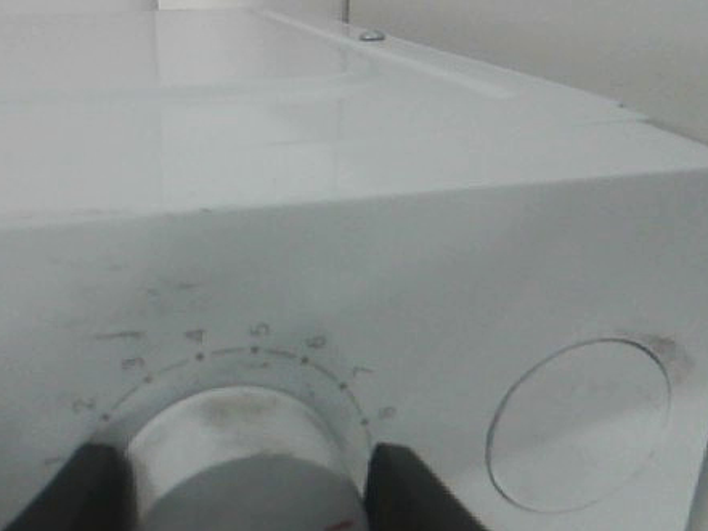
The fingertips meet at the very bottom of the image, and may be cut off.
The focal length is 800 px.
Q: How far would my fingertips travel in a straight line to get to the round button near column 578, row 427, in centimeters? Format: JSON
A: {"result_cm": 5.9}
